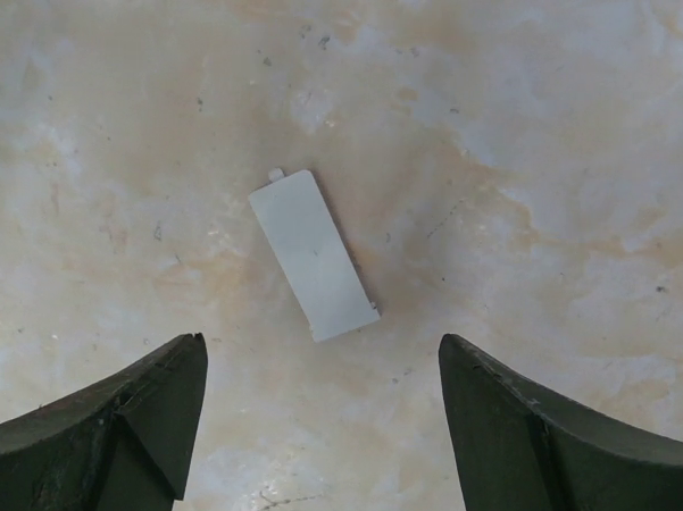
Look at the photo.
fingertips → the small flat white cover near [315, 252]:
0.041 m
